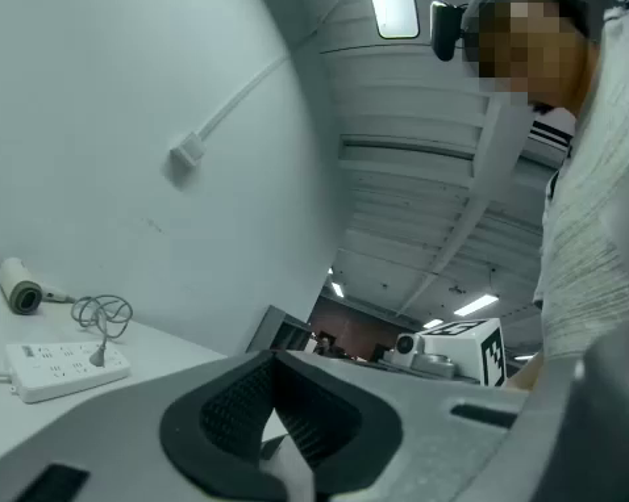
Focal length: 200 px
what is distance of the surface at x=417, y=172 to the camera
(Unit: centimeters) About 160.2 centimeters
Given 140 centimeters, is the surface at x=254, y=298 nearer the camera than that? Yes
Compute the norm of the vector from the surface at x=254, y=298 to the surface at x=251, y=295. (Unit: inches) About 2.1 inches
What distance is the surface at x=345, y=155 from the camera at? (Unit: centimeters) About 181.3 centimeters
